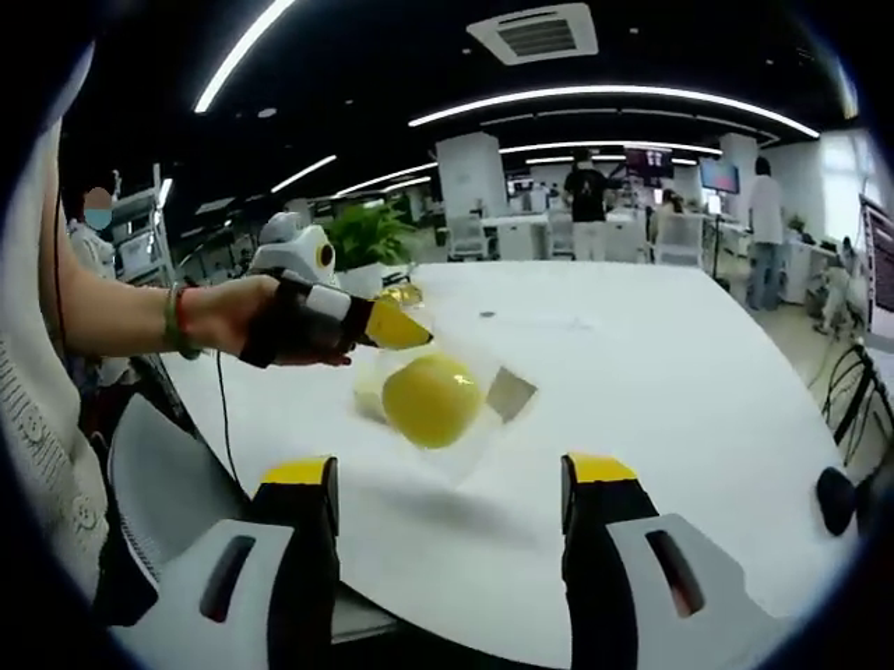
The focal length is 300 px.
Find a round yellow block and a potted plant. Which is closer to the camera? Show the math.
Round yellow block: pixel (433, 398), depth ~ 21.1 cm
Potted plant: pixel (368, 237), depth ~ 84.7 cm
Depths: 21.1 < 84.7
Closer: round yellow block
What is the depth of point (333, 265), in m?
0.29
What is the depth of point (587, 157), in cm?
234.9
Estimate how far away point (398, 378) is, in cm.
22.3
